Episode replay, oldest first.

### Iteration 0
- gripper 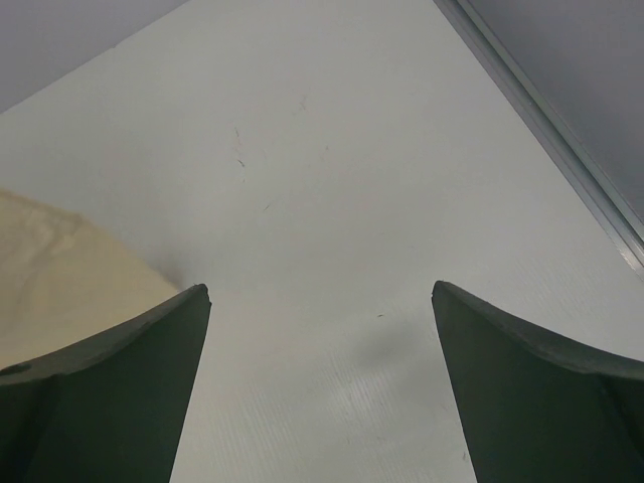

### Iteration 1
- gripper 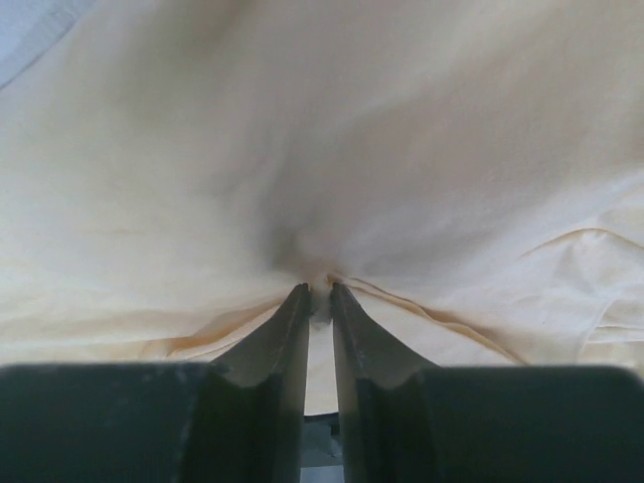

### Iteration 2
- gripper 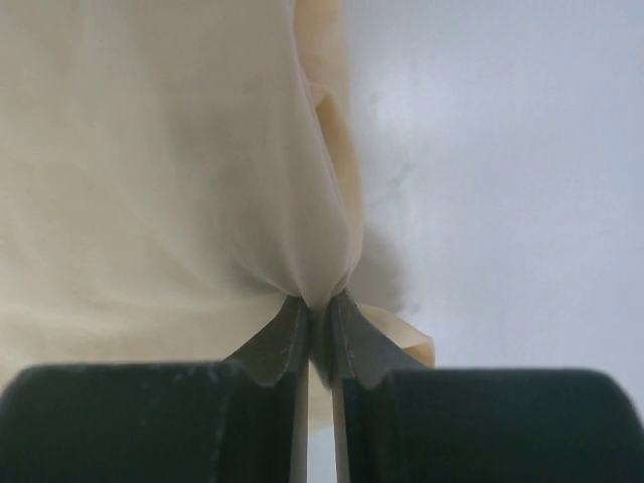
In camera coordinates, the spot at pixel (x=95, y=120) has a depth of 5.3 in.
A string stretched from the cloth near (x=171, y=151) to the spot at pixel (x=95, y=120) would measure 1.1 in.
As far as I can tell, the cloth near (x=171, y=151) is 5.4 in from the camera.
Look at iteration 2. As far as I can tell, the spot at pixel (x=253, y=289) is 6.3 in from the camera.
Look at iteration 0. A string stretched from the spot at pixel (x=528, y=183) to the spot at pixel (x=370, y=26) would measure 10.4 in.
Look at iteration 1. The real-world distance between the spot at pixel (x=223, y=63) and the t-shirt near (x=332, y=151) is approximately 1.4 in.
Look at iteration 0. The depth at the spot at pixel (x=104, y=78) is 22.0 in.
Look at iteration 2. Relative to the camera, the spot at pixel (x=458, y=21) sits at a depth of 5.5 in.
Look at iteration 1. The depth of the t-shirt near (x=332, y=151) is 4.4 in.
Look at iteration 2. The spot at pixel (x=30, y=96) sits 5.2 in from the camera.
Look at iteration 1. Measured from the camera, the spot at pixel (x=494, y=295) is 6.2 in away.
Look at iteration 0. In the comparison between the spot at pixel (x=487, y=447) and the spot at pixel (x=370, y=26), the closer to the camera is the spot at pixel (x=487, y=447).
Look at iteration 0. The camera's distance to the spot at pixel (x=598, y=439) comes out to 2.4 in.
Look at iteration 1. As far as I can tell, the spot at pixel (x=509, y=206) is 4.5 in from the camera.
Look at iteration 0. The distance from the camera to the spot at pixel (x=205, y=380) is 16.0 in.
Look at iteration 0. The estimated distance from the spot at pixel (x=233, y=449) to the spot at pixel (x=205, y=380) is 2.9 in.
